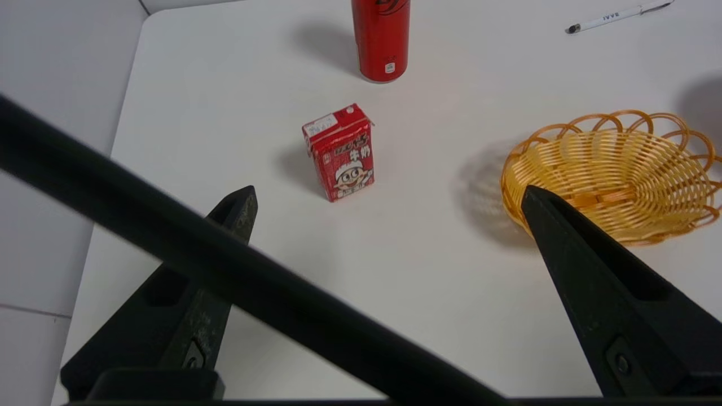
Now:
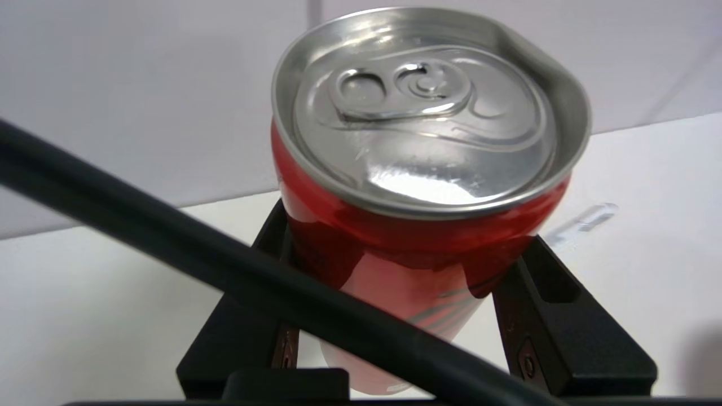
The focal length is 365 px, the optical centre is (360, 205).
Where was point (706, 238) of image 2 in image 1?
out of view
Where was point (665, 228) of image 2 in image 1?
out of view
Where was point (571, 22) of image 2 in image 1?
out of view
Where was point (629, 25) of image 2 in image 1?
out of view
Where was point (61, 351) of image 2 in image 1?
[297, 45]
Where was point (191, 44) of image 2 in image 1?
out of view
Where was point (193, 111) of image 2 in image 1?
out of view
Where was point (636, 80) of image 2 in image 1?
out of view
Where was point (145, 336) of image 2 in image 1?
[339, 43]
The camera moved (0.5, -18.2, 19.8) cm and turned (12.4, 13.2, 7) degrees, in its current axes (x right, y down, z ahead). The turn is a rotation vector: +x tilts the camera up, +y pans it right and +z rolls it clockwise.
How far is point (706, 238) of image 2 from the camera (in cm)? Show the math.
Match in image 1: out of view, so can't triangulate
Depth ≈ 34.3 cm
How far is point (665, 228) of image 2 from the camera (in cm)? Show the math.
Match in image 1: out of view, so can't triangulate
Depth ≈ 34.7 cm
